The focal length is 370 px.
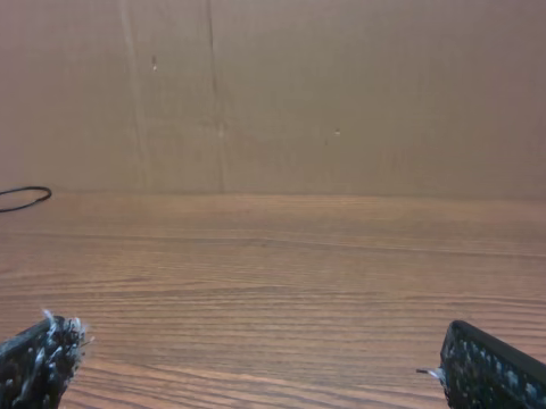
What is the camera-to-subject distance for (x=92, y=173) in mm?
678

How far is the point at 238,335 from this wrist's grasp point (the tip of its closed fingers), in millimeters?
268

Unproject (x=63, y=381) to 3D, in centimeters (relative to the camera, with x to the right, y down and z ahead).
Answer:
(-5.2, 4.4, 9.0)

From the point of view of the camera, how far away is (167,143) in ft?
2.082

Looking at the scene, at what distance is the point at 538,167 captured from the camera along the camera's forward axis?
0.569 metres

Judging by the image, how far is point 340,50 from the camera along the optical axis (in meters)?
0.541

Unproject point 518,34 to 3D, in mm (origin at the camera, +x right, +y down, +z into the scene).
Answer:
(332, -230, 503)

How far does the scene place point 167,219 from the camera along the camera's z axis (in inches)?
22.40

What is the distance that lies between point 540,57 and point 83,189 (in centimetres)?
77.2

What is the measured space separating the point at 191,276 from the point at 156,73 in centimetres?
34.8

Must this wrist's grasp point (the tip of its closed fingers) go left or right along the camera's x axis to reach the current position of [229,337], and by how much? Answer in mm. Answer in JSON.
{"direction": "left", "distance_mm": 38}

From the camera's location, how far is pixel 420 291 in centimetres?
39.4

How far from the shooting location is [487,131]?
55.8 cm

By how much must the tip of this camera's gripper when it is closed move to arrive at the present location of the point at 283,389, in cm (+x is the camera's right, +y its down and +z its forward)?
(1.1, 11.2, 19.7)

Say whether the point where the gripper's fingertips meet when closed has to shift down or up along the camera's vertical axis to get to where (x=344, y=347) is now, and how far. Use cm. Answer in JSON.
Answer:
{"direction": "down", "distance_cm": 9.2}

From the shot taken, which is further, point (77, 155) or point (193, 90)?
point (77, 155)

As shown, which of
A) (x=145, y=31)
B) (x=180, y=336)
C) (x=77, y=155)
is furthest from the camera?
(x=77, y=155)

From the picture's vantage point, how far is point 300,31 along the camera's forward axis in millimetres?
537

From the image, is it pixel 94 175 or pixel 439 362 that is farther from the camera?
pixel 94 175

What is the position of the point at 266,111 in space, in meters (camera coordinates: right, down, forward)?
(-0.010, -0.148, 0.590)

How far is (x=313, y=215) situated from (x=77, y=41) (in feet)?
1.544

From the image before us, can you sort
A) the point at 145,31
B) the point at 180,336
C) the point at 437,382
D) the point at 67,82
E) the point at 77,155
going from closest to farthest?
the point at 437,382 → the point at 180,336 → the point at 145,31 → the point at 67,82 → the point at 77,155

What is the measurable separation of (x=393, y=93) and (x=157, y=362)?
1.562 ft

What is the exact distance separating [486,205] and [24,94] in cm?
79.4

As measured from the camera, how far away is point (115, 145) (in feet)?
2.129

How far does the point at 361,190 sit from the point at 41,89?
576 millimetres

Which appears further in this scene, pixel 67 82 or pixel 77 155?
pixel 77 155
